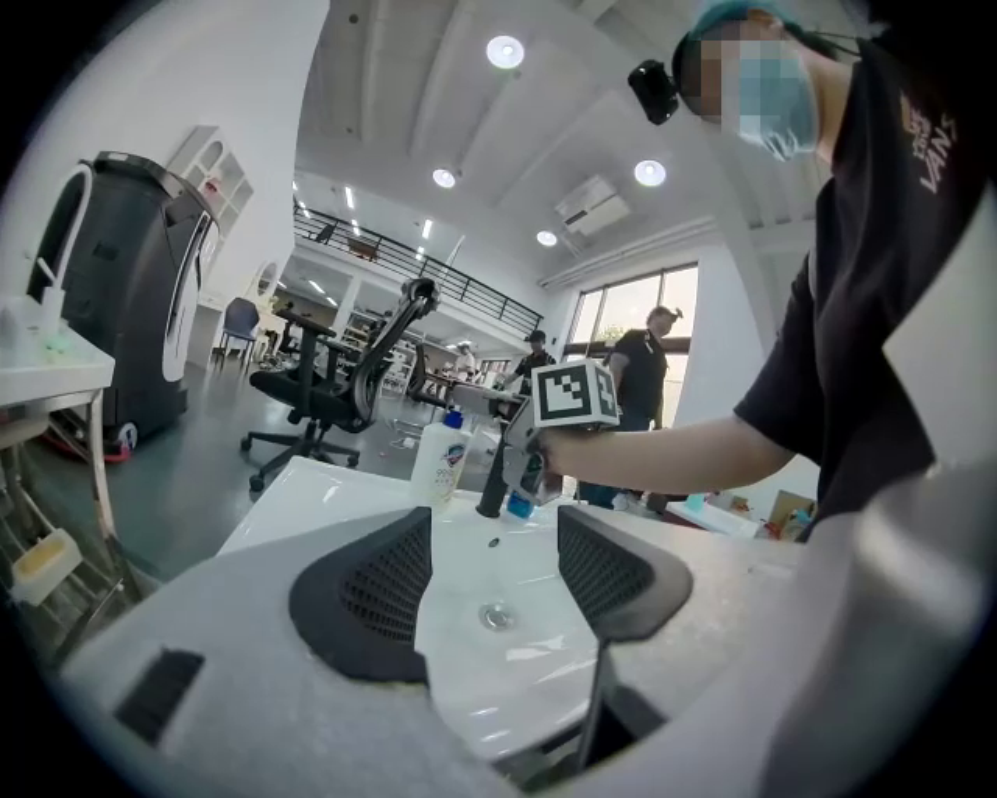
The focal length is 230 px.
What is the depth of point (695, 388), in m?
2.97
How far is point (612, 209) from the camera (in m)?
3.86
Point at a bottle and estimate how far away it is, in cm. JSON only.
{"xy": [440, 463], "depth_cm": 35.1}
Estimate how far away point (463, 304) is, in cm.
593.6
